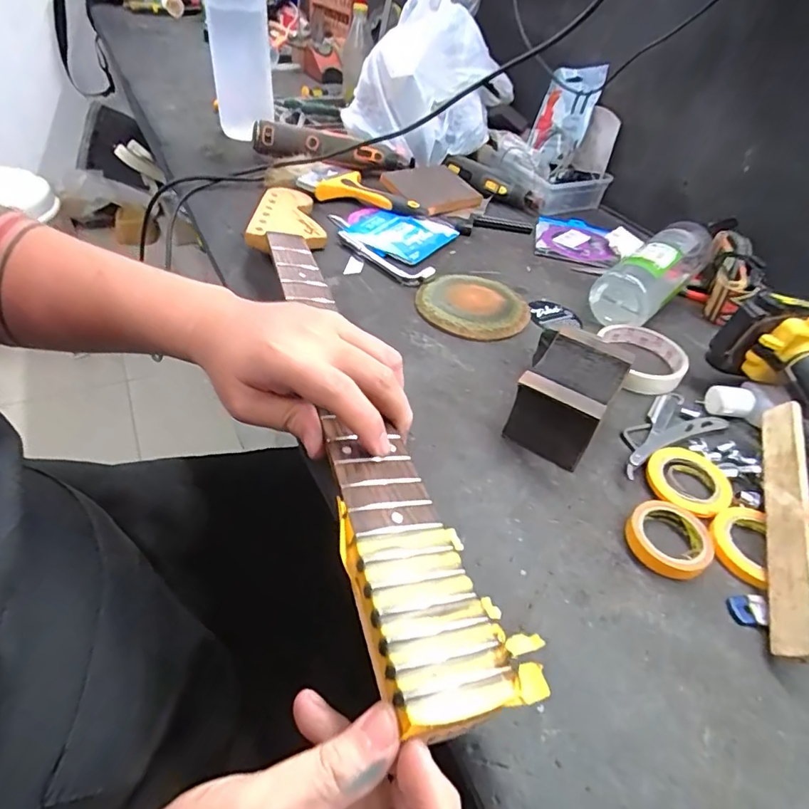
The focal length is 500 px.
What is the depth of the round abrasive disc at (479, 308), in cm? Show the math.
Edge pixels: (415, 298), (530, 317)
Physical size across the view ≈ 12.4 cm
Apparent size = √((530 − 415)² + (317 − 298)²) = 117 px
Depth = focal length × physical size ÷ apparent size = 500 × 12.4 ÷ 117 = 53.0 cm
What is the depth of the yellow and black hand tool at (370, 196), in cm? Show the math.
Edge pixels: (313, 193), (425, 210)
Physical size across the view ≈ 15.8 cm
Apparent size = √((425 − 313)² + (210 − 193)²) = 113 px
Depth = focal length × physical size ÷ apparent size = 500 × 15.8 ÷ 113 = 69.9 cm
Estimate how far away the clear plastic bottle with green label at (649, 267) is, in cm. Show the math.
Edge pixels: (598, 322), (704, 227)
Physical size across the view ≈ 15.7 cm
Apparent size = √((704 − 598)² + (322 − 227)²) = 142 px
Depth = focal length × physical size ÷ apparent size = 500 × 15.7 ÷ 142 = 55.3 cm
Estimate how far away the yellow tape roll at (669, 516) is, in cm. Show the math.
Edge pixels: (624, 540), (712, 540)
Physical size across the view ≈ 5.9 cm
Apparent size = 712 − 624 = 88 px
Depth = focal length × physical size ÷ apparent size = 500 × 5.9 ÷ 88 = 33.5 cm
